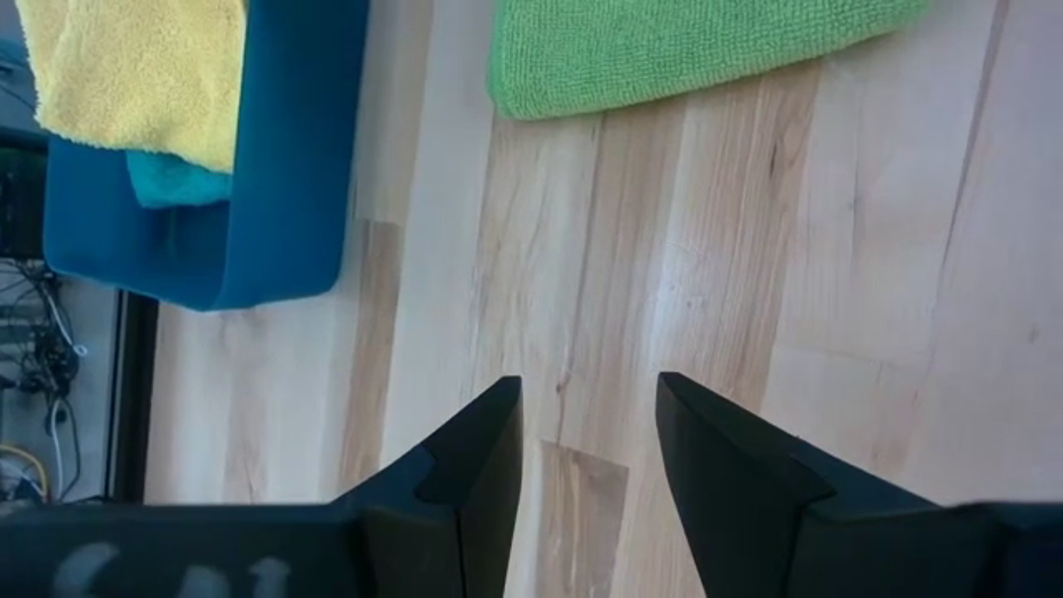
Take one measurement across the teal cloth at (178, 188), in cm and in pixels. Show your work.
Physical span ≈ 2.8 cm
Edges: (178, 158), (178, 205)
Span in the image = 205 − 158 = 47 px
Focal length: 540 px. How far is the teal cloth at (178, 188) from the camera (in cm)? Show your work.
Distance from the camera = focal length × physical span ÷ span in the image = 540 × 2.8 ÷ 47 = 32.2 cm
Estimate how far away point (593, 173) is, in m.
0.219
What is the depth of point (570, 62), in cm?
20.1
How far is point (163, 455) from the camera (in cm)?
38.0
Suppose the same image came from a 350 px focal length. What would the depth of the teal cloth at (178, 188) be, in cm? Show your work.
Distance from the camera = focal length × physical span ÷ span in the image = 350 × 2.8 ÷ 47 = 20.9 cm
